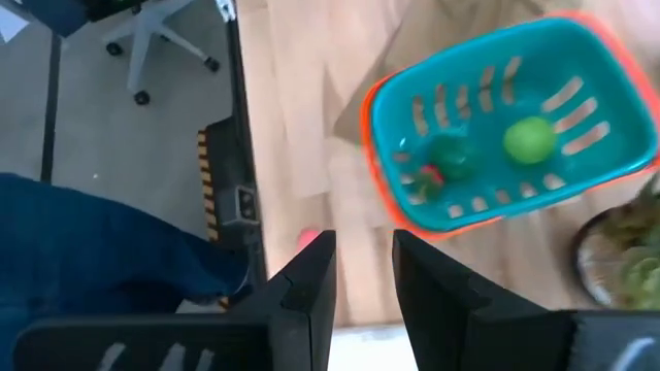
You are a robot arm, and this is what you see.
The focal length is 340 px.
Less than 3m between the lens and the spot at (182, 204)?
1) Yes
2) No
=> 1
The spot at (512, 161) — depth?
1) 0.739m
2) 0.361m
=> 2
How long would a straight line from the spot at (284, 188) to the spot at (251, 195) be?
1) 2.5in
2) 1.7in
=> 2
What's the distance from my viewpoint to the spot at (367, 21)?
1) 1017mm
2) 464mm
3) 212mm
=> 2
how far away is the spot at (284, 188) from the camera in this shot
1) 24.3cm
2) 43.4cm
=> 2
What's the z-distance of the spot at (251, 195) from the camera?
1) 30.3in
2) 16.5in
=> 2
